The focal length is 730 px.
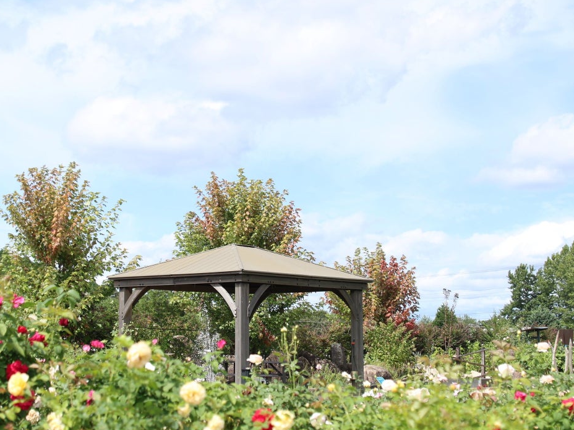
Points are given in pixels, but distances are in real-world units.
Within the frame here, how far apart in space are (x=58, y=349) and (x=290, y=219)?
516 inches

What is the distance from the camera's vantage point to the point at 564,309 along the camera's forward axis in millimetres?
54700

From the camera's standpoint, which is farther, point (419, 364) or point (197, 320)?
point (197, 320)

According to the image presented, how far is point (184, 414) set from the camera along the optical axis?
7.54 ft

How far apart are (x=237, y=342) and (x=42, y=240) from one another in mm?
6852

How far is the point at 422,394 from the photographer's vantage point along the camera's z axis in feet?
8.06

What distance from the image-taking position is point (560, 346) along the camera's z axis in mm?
13970

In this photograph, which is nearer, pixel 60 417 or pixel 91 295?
pixel 60 417

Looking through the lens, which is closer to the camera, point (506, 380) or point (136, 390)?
point (136, 390)

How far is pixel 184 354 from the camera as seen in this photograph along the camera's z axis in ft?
46.9

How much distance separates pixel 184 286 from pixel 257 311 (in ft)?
15.1

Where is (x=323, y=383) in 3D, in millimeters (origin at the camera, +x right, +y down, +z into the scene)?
(179, 846, 3589)

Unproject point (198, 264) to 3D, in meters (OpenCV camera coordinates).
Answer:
(-1.20, 0.67, 9.75)

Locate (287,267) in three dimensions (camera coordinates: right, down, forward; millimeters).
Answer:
(7, 722, 9763)

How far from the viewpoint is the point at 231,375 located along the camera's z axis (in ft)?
38.9

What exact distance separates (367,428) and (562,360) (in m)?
10.4

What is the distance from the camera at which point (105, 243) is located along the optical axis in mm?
15032

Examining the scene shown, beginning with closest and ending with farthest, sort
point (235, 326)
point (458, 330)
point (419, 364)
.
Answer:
1. point (419, 364)
2. point (235, 326)
3. point (458, 330)

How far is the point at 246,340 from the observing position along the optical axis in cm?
897

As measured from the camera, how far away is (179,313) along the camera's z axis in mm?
15675

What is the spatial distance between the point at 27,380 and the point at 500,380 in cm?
228

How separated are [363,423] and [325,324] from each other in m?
15.9

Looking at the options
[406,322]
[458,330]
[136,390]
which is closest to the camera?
[136,390]
